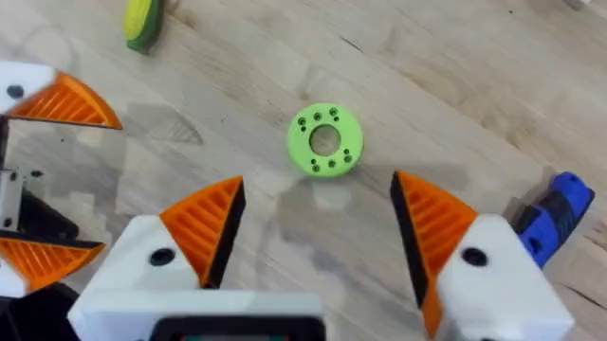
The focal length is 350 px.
### Width across the green disc, please.
A: 3.4 in B: 4.8 in C: 6.8 in
A

### Can you estimate how far the screwdriver at pixel column 556, row 213 is from the green disc at pixel column 323, row 140?
A: 6.7 in B: 10.5 in C: 4.3 in
B

